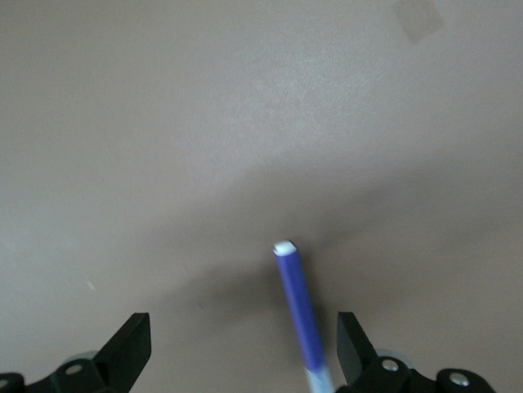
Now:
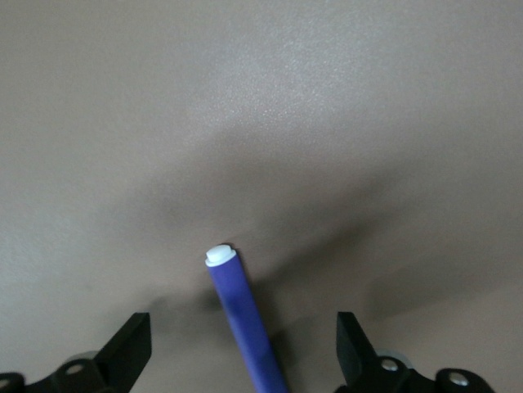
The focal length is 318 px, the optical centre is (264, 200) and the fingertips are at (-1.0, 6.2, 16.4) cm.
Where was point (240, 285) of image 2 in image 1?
[297, 270]
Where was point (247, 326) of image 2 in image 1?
[300, 300]
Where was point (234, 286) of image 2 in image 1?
[293, 270]
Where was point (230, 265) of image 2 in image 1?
[291, 256]
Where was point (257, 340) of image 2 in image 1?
[306, 312]
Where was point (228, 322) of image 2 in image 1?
[286, 298]
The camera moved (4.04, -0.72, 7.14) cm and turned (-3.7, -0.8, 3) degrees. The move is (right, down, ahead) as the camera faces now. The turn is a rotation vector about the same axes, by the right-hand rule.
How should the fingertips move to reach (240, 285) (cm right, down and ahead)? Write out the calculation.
Same point in image 1: (297, 270)
Lens distortion: small
Corrected for the turn = (297, 270) rotated by (3.7, 0.8, -3) degrees = (304, 247)
Disparity in x = 304 - 240 = 64 px
Pixels from centre = 304 - 264 = 40 px
Depth = (focal length * move right - pixels from centre * move ahead) / disparity = (318 * 4.04 - 40 * 7.14) / 64 = (1284.72 - 285.6) / 64 = 999.12 / 64 = 15.6 cm
Right of the camera = (x - centre x) * depth / focal length = (240 - 264) * 15.6 / 318 = -1.2 cm
Down from the camera = (y - centre y) * depth / focal length = (285 - 200) * 15.6 / 318 = 4.2 cm
Offset = (right, down, depth) - fingertips = (-1.2, 4.2, 15.6) - (-1.0, 6.2, 16.4) = (-0.2, -2.0, -0.8) cm
Between the fingers? no
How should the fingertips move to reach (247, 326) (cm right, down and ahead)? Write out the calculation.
Same point in image 1: (300, 300)
Lens distortion: small
Corrected for the turn = (300, 300) rotated by (3.7, 0.8, -3) degrees = (308, 276)
Disparity in x = 308 - 247 = 61 px
Pixels from centre = 308 - 264 = 44 px
Depth = (focal length * move right - pixels from centre * move ahead) / disparity = (318 * 4.04 - 44 * 7.14) / 61 = (1284.72 - 314.16) / 61 = 970.56 / 61 = 15.9 cm
Right of the camera = (x - centre x) * depth / focal length = (247 - 264) * 15.9 / 318 = -0.9 cm
Down from the camera = (y - centre y) * depth / focal length = (326 - 200) * 15.9 / 318 = 6.3 cm
Offset = (right, down, depth) - fingertips = (-0.9, 6.3, 15.9) - (-1.0, 6.2, 16.4) = (0.1, 0.1, -0.5) cm
Between the fingers? yes
